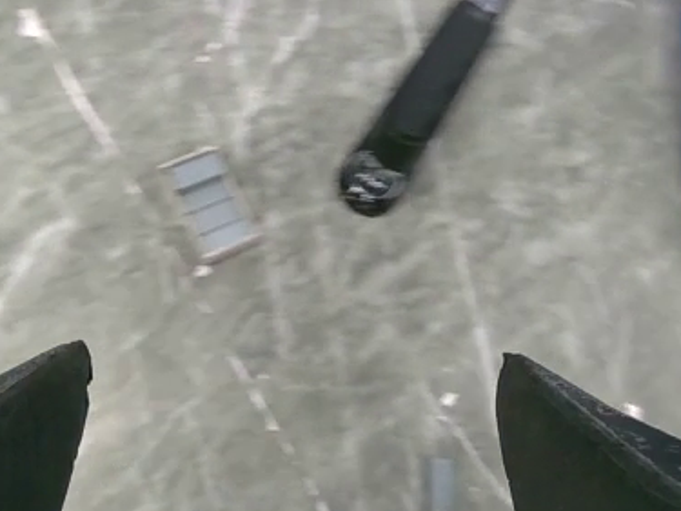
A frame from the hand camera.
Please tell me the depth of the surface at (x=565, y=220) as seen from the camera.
0.415 metres.
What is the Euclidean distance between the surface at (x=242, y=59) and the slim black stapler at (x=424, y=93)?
0.117 metres.
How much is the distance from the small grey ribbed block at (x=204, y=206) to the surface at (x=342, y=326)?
0.094 metres.
